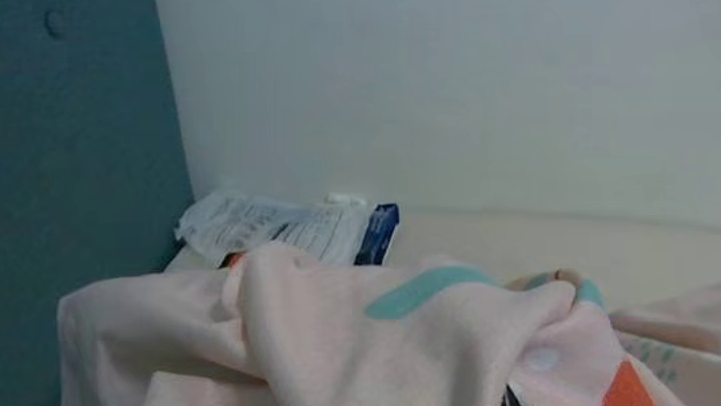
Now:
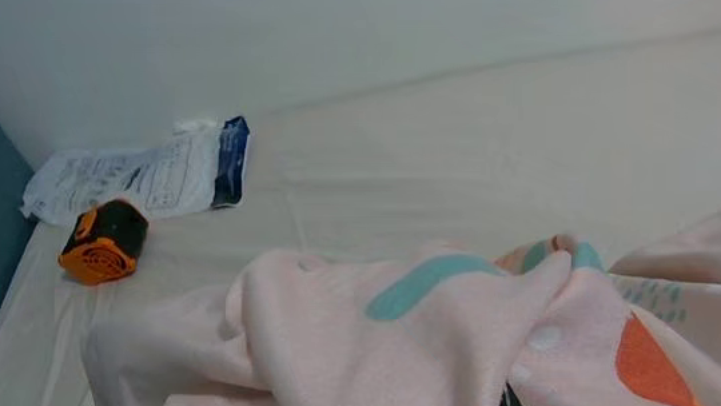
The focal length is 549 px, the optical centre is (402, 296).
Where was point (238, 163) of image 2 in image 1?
[382, 247]
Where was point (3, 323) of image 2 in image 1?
hidden
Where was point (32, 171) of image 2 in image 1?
[194, 200]
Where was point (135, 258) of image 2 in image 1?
hidden
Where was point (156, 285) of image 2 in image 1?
hidden
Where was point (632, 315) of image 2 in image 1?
moved
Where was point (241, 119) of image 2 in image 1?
[394, 206]
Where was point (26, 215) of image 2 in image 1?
[177, 237]
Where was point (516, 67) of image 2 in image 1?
[666, 229]
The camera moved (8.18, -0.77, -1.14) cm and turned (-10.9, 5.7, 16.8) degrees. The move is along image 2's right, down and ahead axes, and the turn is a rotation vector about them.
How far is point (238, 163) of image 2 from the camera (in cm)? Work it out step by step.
Match in image 1: (382, 247)
Lens distortion: small
Without the rotation = (382, 247) rotated by (10.9, -5.7, -16.8) degrees = (296, 156)
Parallax in x = 296 - 238 = 58 px
Pixels from centre = 296 - 402 = -106 px
Depth = (focal length * move right - pixels from centre * move ahead) / parallax = (549 * 8.18 - (-106) * (-1.14)) / 58 = (4490.82 - 120.84) / 58 = 4369.98 / 58 = 75.3 cm
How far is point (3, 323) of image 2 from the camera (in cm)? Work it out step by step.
Match in image 1: hidden, so can't triangulate
Depth by eye ≈ 61.6 cm
